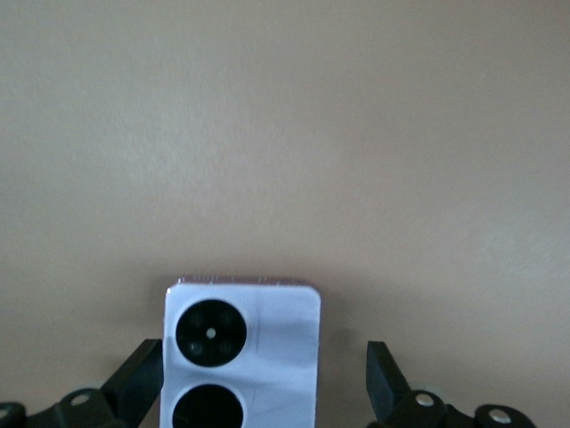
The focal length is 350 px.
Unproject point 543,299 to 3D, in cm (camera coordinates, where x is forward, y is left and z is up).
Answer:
(19.6, -14.7, -4.6)

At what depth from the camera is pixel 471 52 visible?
0.614ft

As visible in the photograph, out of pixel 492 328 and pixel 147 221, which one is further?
pixel 492 328

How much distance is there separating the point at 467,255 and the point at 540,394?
9.3cm

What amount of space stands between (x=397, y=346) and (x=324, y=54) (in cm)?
15.9

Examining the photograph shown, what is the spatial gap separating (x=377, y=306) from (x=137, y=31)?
0.185 metres

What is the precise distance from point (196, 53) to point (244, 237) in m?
0.095

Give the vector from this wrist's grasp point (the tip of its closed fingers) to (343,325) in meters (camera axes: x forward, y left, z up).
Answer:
(0.018, -0.040, 0.006)

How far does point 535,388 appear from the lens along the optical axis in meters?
0.197

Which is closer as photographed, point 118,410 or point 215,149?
point 118,410

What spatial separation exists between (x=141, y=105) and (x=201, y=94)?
0.030 metres

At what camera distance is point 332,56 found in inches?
7.04

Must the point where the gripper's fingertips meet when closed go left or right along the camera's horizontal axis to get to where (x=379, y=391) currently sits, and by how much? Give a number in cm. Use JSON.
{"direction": "right", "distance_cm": 4.4}

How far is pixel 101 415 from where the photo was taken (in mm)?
98

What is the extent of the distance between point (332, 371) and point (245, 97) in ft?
0.490

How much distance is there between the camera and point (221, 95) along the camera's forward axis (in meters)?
0.173

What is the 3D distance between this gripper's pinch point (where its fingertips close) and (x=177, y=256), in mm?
63

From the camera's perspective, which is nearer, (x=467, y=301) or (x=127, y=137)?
(x=127, y=137)

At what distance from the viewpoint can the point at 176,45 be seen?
0.559 ft

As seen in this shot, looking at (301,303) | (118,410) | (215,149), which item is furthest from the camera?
(215,149)

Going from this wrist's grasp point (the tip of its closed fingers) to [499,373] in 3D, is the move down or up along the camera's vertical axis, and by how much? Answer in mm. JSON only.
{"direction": "down", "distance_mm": 26}

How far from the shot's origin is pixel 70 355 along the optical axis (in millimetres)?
168

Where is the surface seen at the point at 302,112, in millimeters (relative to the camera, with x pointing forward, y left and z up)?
(178, -7, 54)

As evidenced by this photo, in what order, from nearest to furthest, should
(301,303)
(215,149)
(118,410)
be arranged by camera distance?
(118,410)
(301,303)
(215,149)

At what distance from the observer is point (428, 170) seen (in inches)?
7.32

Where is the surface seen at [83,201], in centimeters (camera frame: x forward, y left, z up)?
(16.7, 10.0, 0.8)

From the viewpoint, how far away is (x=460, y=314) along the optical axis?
0.190m
